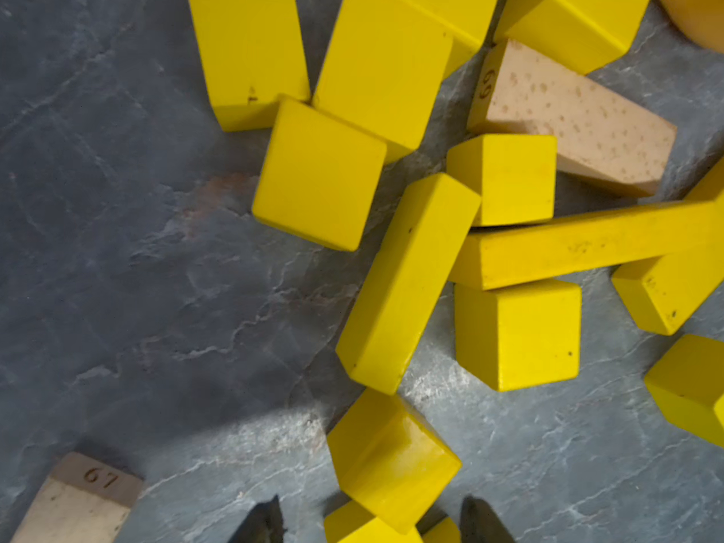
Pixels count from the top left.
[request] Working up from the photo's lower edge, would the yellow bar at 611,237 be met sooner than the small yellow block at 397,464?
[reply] no
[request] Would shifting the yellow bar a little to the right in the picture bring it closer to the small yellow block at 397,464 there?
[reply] no
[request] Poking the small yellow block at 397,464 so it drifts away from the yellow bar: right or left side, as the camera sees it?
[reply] right
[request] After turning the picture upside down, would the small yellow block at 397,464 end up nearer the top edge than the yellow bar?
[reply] yes
